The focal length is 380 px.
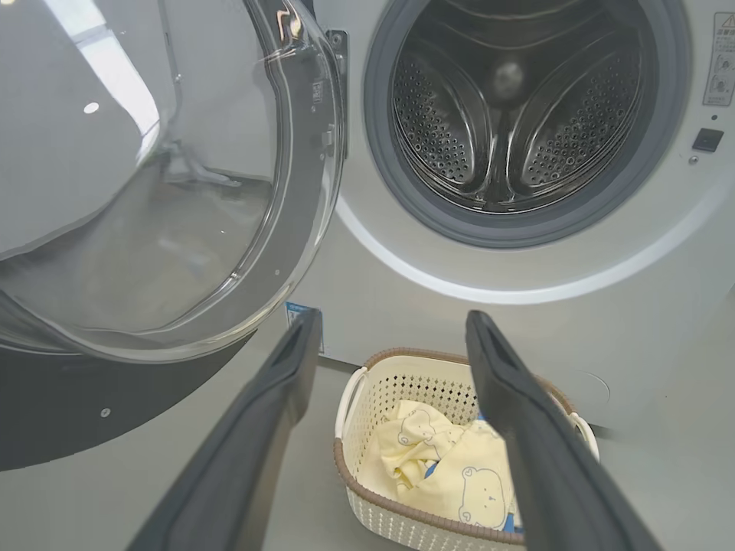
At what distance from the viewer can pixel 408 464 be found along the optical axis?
0.483 metres

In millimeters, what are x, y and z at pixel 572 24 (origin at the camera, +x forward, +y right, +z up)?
(540, 313, 384)

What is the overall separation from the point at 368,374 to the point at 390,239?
18.6 centimetres

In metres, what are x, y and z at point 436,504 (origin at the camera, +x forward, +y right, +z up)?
(0.442, 0.081, -0.269)

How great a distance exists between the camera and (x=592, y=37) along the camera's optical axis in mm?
541

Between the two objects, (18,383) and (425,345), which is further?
(425,345)

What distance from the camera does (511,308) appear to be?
49.3 cm

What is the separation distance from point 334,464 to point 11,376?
1.343 feet

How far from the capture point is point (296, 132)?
0.361 m

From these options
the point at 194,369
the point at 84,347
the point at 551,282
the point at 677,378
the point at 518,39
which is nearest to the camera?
the point at 84,347

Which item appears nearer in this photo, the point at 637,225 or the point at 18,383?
the point at 18,383

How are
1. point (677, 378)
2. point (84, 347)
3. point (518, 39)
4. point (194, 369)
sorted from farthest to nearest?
point (677, 378) → point (518, 39) → point (194, 369) → point (84, 347)

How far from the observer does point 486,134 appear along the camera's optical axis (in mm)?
681

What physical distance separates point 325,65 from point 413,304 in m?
0.324

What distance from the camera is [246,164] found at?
1.107ft

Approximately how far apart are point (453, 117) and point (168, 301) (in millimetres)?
579

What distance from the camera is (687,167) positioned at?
0.354m

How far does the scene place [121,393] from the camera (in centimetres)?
30.4

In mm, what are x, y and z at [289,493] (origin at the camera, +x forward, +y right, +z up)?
(514, -104, -291)

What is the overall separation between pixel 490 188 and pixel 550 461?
0.730m

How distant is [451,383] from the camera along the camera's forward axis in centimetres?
54.7

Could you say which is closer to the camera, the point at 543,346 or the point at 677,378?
the point at 543,346

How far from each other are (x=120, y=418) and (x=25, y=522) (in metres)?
0.349
